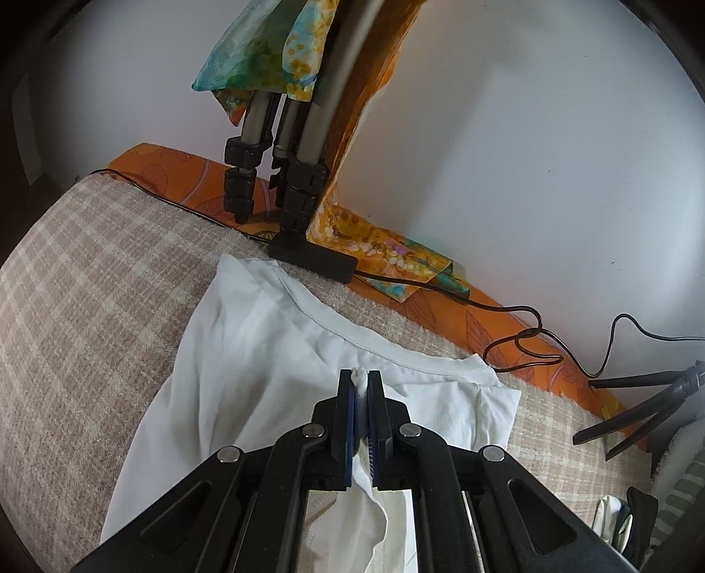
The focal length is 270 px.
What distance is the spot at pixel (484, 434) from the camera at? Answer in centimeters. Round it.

16 cm

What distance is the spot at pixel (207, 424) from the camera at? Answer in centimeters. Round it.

12 cm

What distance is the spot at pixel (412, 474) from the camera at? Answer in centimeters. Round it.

6 cm

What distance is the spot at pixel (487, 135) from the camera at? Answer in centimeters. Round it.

15 cm

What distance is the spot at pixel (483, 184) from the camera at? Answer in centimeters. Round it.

18 cm

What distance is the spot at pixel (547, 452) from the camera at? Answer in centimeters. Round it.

18 cm

